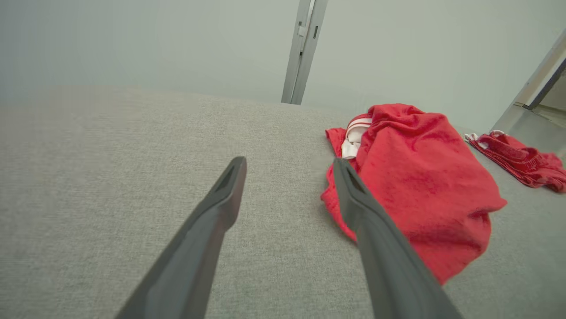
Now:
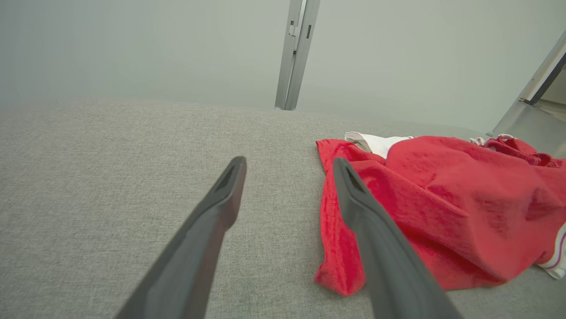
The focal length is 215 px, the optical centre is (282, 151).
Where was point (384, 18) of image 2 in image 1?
[387, 21]
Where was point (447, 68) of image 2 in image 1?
[446, 70]
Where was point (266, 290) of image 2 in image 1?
[286, 241]
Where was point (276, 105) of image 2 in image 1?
[282, 100]
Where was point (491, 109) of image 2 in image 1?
[487, 111]
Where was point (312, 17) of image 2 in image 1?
[319, 18]
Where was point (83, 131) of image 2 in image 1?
[117, 114]
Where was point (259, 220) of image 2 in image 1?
[278, 189]
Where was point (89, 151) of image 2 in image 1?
[125, 131]
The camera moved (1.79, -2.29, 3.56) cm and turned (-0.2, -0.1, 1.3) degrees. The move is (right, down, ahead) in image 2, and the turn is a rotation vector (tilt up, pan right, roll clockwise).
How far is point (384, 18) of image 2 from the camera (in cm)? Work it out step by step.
In image 1: (387, 21)
Lens distortion: small
With the camera's turn undone = (387, 21) rotated by (0.2, 0.1, -1.3) degrees = (385, 18)
Parallax in x = 385 - 384 = 1 px, too small to triangulate
Depth: about 62.6 cm
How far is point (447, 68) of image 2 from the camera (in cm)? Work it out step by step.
In image 1: (446, 70)
Lens distortion: small
With the camera's turn undone = (446, 70) rotated by (0.2, 0.1, -1.3) degrees = (445, 65)
Parallax in y = 65 - 68 = -3 px, too small to triangulate
Depth: about 75.0 cm
